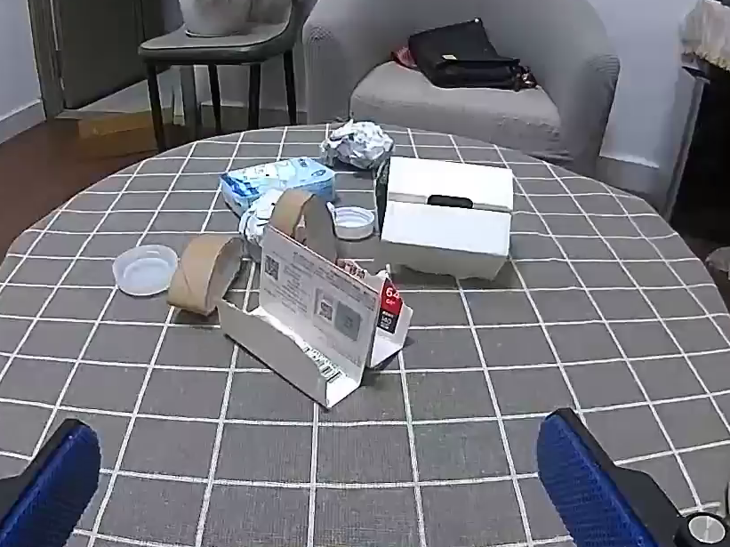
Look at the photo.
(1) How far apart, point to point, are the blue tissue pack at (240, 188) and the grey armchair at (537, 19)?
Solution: 50.3 in
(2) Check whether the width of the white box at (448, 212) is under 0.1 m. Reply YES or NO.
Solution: YES
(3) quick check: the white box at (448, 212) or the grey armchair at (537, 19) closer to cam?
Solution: the white box
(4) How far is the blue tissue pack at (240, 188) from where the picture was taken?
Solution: 15.3 in
